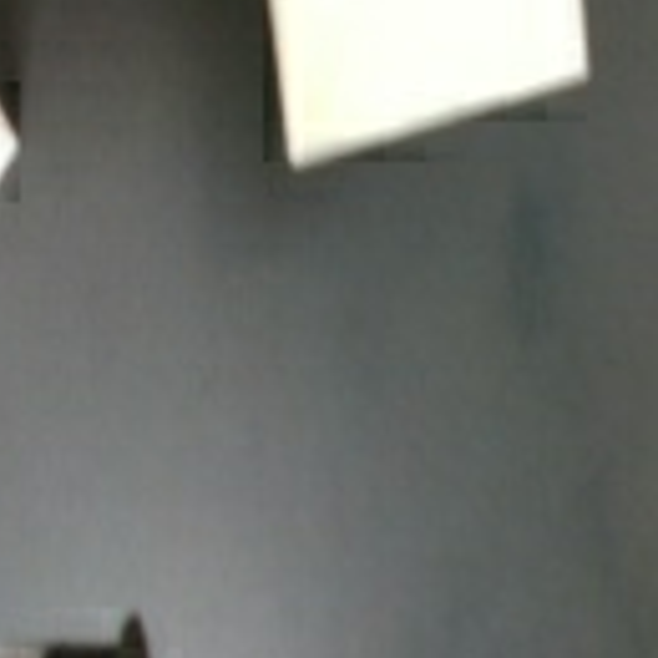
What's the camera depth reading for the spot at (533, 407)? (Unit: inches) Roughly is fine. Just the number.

5

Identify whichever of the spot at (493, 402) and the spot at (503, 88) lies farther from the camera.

spot at (493, 402)

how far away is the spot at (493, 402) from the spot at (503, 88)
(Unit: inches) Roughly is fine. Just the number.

2

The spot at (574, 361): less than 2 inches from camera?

no

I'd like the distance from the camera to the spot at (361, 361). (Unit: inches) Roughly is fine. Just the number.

5

